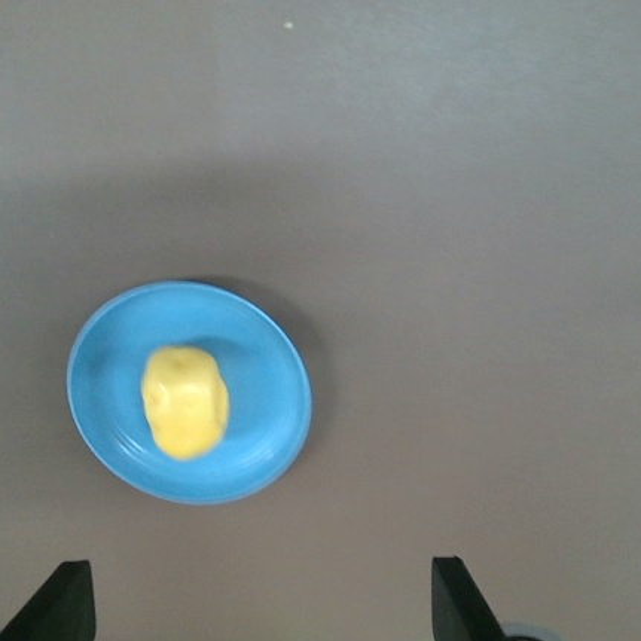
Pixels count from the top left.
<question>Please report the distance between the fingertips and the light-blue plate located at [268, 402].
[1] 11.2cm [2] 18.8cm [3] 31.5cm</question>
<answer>[3]</answer>
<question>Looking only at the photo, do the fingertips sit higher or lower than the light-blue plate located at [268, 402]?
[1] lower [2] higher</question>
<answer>[1]</answer>
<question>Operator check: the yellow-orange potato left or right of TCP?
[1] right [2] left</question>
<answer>[2]</answer>
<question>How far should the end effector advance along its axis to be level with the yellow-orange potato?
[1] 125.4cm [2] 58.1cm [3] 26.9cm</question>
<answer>[3]</answer>
